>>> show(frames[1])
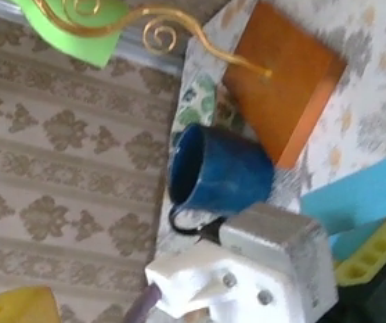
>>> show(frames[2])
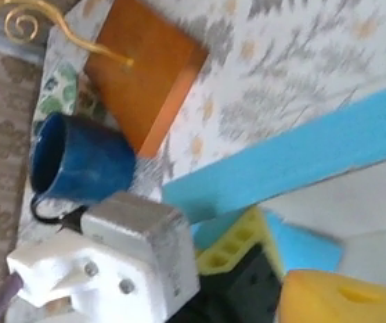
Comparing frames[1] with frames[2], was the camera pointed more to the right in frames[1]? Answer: no
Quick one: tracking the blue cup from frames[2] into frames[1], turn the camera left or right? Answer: right
